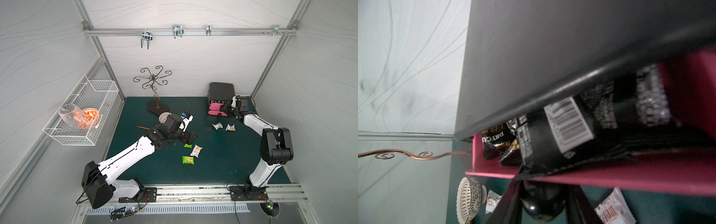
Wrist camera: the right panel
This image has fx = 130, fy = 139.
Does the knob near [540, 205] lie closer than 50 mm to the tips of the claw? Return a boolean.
True
